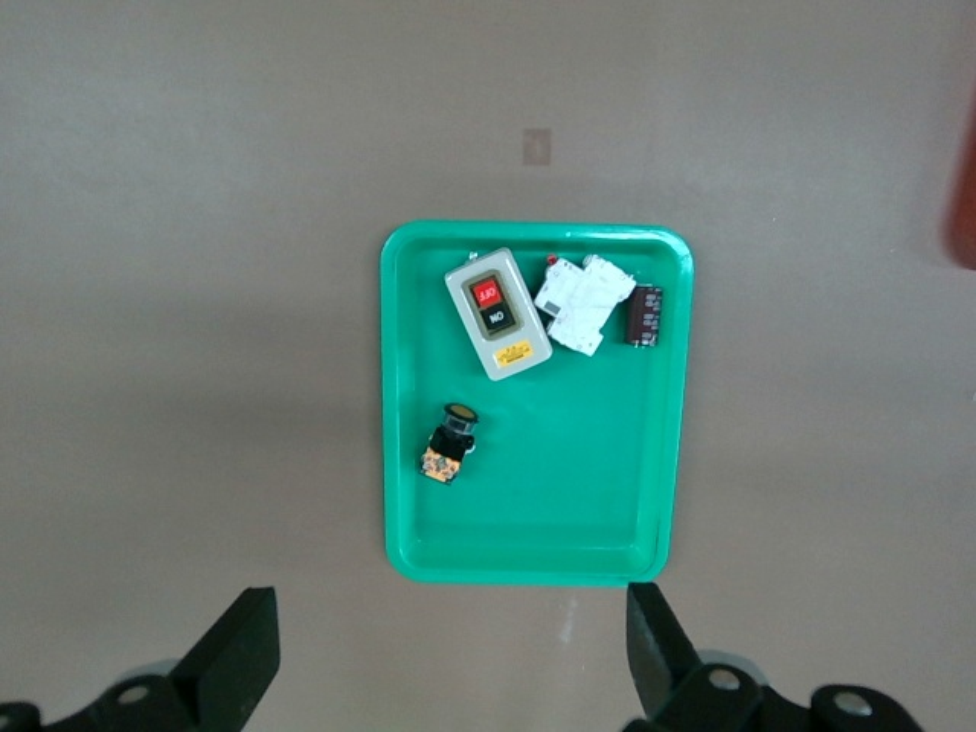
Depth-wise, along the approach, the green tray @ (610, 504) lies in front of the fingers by 396 millimeters.
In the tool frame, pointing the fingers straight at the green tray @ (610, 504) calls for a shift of 123 millimeters to the right and 99 millimeters down.
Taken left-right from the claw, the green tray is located 123 millimeters to the right.
